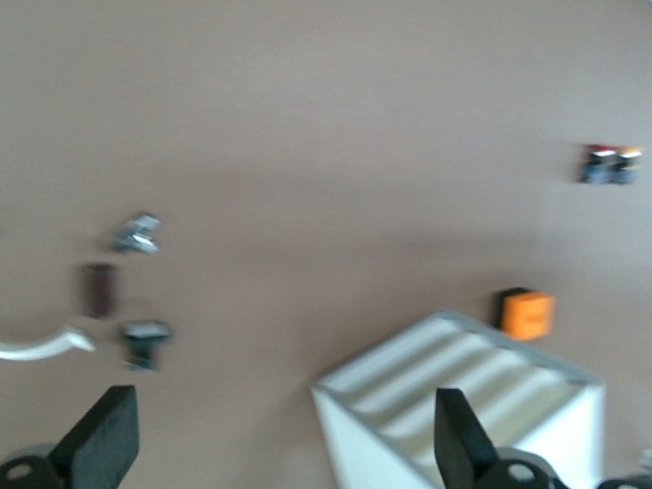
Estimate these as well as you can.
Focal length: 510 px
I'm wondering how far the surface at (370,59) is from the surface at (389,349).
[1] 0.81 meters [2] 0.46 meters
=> 2
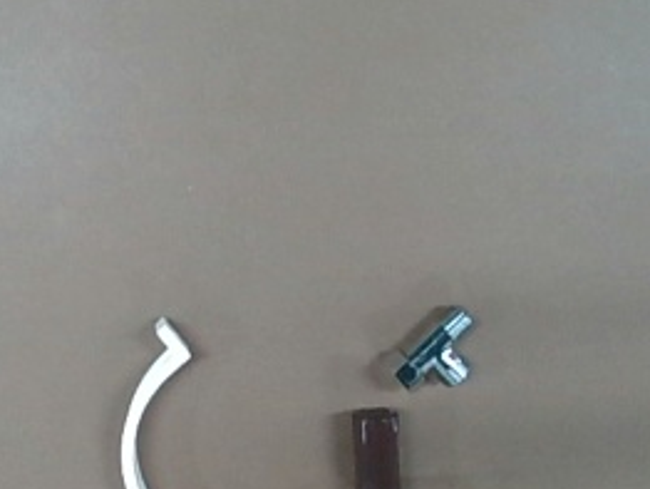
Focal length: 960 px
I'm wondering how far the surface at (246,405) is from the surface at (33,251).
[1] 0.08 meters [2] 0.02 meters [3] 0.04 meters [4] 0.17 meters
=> 4
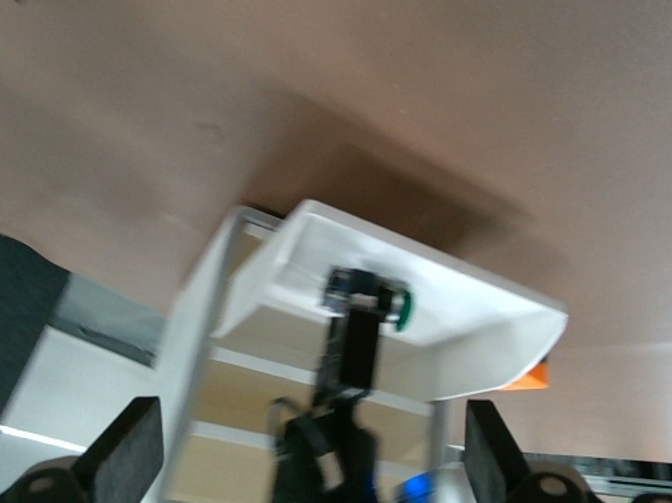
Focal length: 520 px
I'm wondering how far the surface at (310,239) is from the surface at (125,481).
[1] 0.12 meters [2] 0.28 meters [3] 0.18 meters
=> 2
